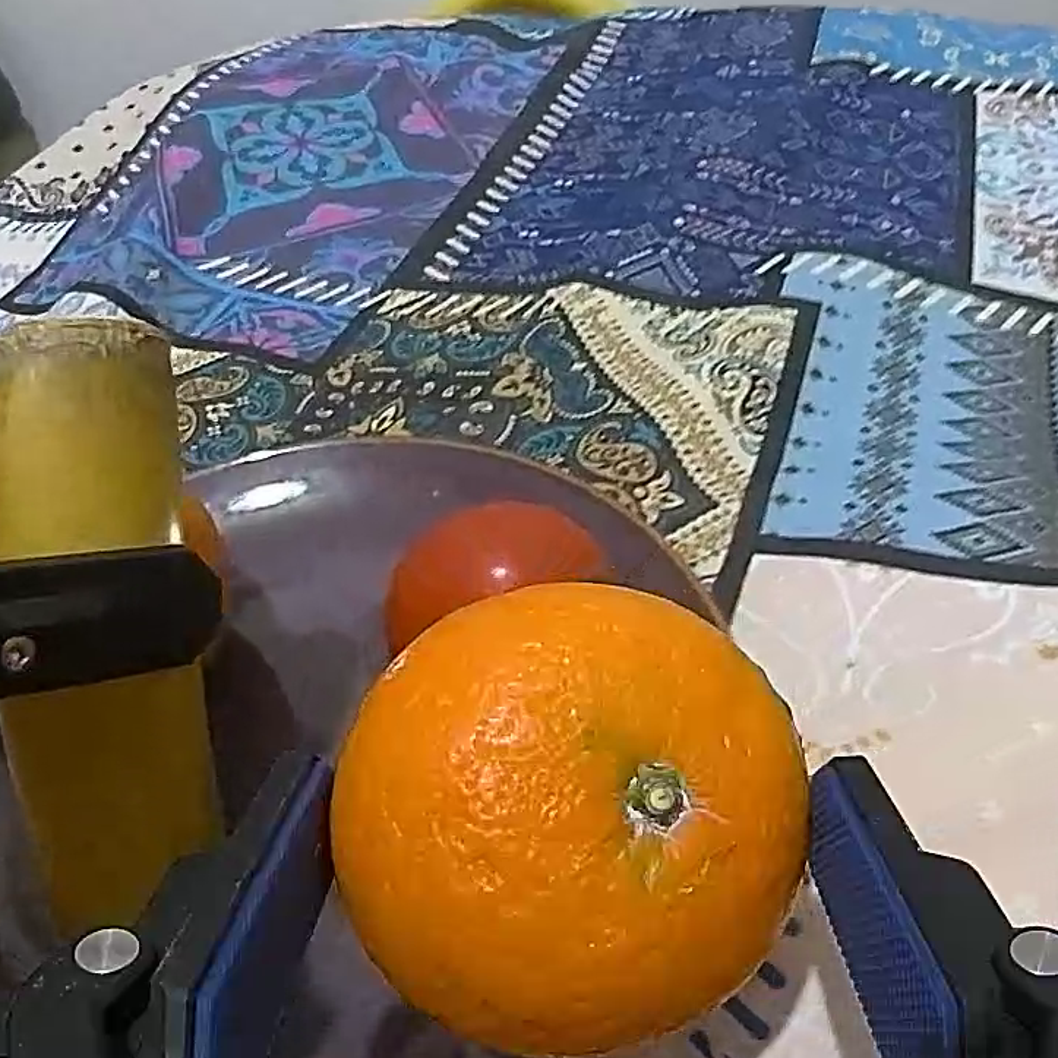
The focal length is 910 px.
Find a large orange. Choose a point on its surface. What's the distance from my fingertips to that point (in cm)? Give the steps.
Where the fingertips would meet: at (571, 802), depth ≈ 12.9 cm
Large orange: at (572, 782), depth ≈ 9.9 cm
Ahead = object depth - fingertip depth = 9.9 - 12.9 = -3.0 cm
Right of the fingertips ≈ 0.0 cm
Down from the fingertips ≈ -1.1 cm
Distance = √(ahead² + right² + down²) = √((-3.0)² + 0.0² + (-1.1)²) = 3.2 cm
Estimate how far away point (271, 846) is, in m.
0.095
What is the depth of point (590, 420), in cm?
27.0
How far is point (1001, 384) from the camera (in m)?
0.266
